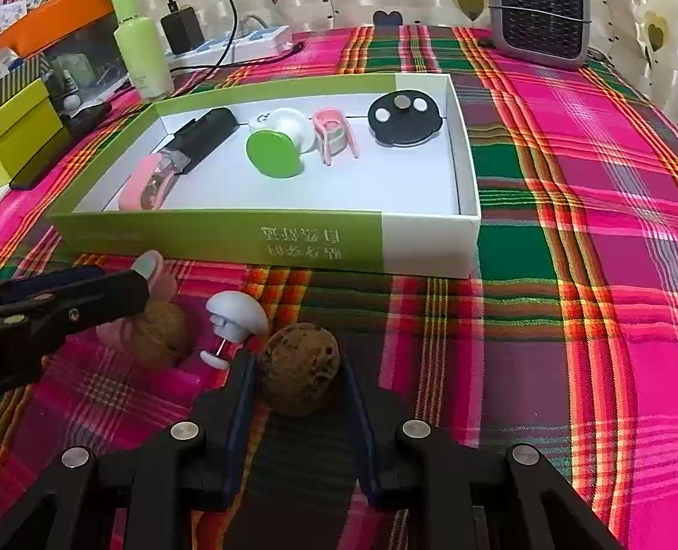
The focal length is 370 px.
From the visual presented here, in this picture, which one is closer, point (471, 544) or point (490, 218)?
point (471, 544)

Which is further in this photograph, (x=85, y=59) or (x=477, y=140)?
(x=85, y=59)

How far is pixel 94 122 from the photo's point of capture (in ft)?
1.144

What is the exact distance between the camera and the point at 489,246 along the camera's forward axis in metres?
0.161

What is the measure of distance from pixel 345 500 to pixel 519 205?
0.527ft

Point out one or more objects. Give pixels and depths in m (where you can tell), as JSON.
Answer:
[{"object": "green box", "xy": [238, 241], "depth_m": 0.158}, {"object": "plaid tablecloth", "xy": [626, 286]}, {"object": "brown walnut", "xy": [298, 375], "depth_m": 0.108}]

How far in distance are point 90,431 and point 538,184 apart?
260mm

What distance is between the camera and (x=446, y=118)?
0.231 m

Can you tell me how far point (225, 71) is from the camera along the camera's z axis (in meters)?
0.389

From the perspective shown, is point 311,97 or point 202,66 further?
point 202,66

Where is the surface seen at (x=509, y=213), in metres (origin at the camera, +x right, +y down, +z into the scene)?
(0.088, -0.031, 0.173)

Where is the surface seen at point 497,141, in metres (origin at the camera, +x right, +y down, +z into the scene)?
(0.107, -0.087, 0.215)

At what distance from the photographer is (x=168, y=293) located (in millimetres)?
160

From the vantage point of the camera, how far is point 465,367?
12.8cm

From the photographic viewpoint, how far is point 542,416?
0.110 meters

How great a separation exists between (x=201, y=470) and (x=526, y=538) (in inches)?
2.64

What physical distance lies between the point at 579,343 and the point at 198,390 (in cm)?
15.5

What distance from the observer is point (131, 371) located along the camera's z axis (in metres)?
0.141
